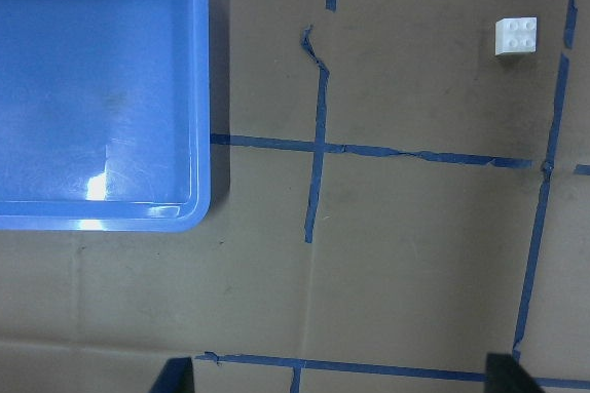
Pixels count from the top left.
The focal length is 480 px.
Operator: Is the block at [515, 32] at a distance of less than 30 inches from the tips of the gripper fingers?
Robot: Yes.
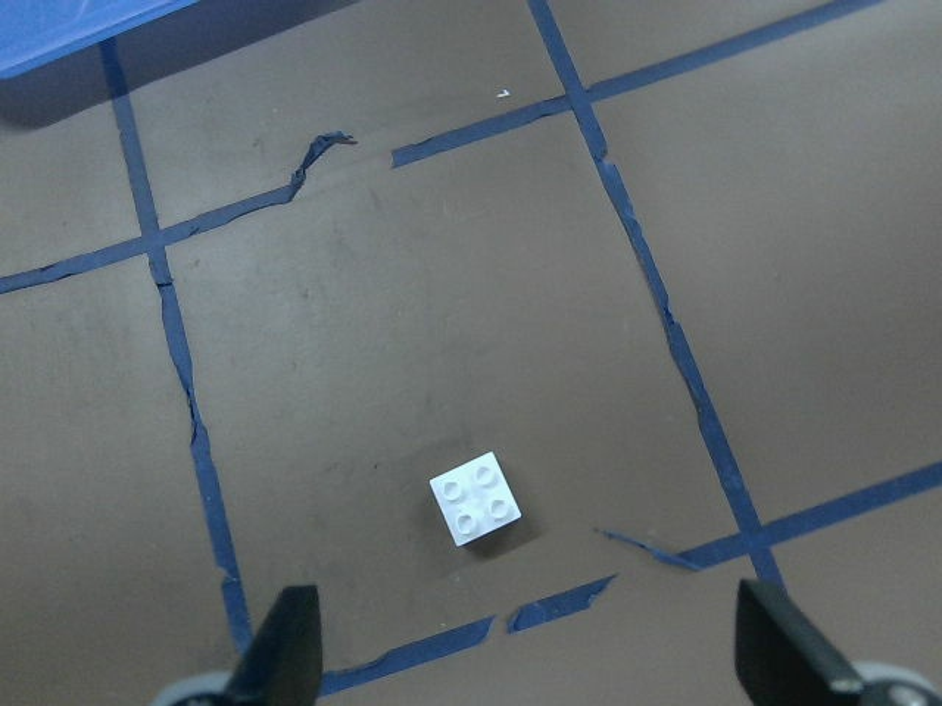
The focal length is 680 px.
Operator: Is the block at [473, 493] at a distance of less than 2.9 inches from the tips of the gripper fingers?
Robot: No.
